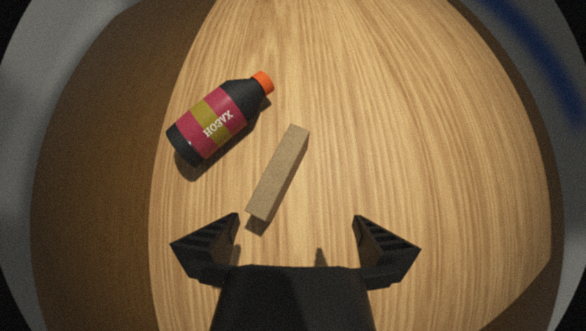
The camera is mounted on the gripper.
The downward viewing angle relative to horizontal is 73 degrees.
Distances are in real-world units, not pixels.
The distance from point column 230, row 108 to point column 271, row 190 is 3.6 in.
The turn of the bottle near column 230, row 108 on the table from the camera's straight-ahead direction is 51 degrees.
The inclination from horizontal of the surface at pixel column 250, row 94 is 52 degrees.
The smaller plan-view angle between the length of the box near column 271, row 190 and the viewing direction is 29 degrees.
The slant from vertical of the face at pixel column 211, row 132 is 34 degrees.
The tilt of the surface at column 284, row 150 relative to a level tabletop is 0 degrees.
